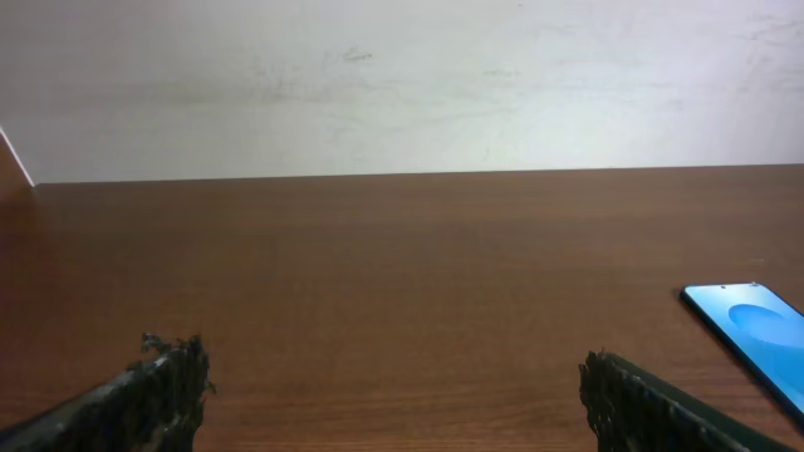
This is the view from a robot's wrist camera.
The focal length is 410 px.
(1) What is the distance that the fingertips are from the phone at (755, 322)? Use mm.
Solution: Approx. 375 millimeters.
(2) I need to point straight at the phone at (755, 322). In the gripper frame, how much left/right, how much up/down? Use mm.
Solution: Right by 289 millimeters / down by 143 millimeters.
